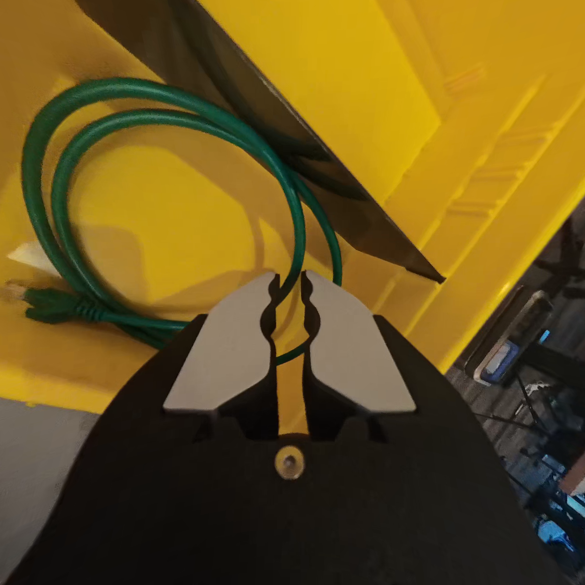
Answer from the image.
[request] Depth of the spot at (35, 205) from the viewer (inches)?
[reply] The range from the camera to the spot at (35, 205) is 4 inches.
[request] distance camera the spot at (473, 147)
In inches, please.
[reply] Measured from the camera, the spot at (473, 147) is 6 inches away.
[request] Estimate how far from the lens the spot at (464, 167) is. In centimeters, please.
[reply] The distance between the lens and the spot at (464, 167) is 15 centimeters.
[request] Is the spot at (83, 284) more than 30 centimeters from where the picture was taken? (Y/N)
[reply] N
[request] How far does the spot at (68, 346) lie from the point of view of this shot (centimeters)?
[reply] The range from the camera to the spot at (68, 346) is 12 centimeters.
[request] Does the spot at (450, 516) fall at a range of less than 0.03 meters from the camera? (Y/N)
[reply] N
